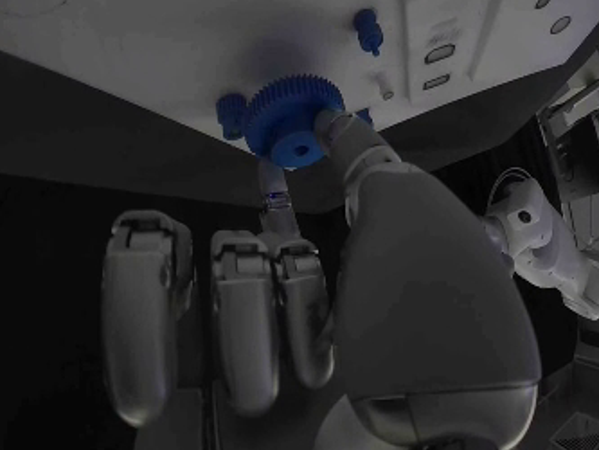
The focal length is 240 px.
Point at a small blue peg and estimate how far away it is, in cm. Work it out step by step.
Pixel: (369, 35)
Edges: (362, 10), (376, 57)
Size in pixels = √((376 - 362)² + (57 - 10)²) = 49 px
Real size ≈ 2.3 cm
Distance from the camera = focal length × real size / size in pixels = 240 × 2.3 / 49 = 11.3 cm
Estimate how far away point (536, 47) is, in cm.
16.2
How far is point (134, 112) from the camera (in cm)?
12.4
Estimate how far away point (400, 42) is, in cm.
14.6
